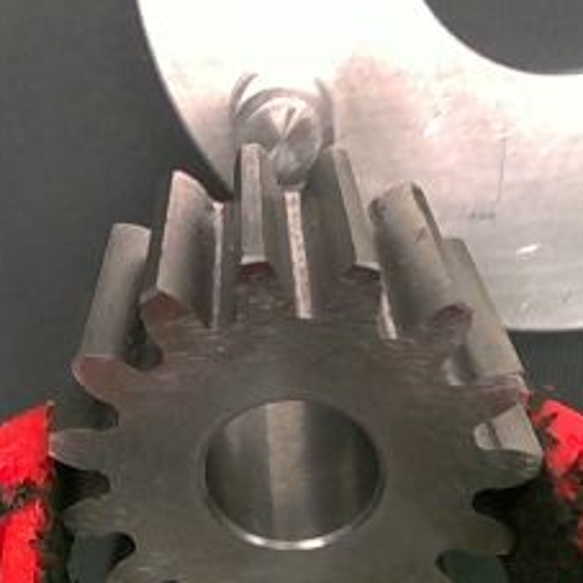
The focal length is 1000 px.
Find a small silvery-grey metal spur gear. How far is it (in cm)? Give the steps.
Location: (299, 371)
Endpoints: (85, 338), (533, 472)
Size in pixels = √((533 − 85)² + (472 − 338)²) = 468 px
True size ≈ 3.9 cm
Depth = focal length × true size / size in pixels = 1000 × 3.9 / 468 = 8.3 cm
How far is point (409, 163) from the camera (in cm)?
15.9
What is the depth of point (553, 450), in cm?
8.1
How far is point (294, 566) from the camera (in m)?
0.088
